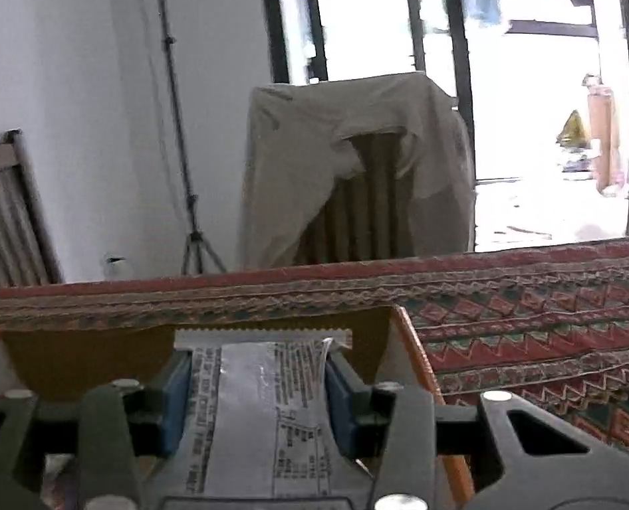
The surface at (x=404, y=465) and the surface at (x=611, y=86) differ in depth, and the closer of them is the surface at (x=404, y=465).
The estimated distance from the surface at (x=521, y=78) to the surface at (x=404, y=465) is 3732 millimeters.
Comparing the surface at (x=139, y=291) with the surface at (x=521, y=78), the nearer to the camera is the surface at (x=139, y=291).
Between the surface at (x=425, y=232) and the surface at (x=173, y=153), the one that lies farther from the camera is the surface at (x=173, y=153).
A straight line from the surface at (x=611, y=86) to the surface at (x=14, y=46) would be 3851 millimeters long.
The distance from the camera to the surface at (x=14, y=46) is 1033 millimeters.
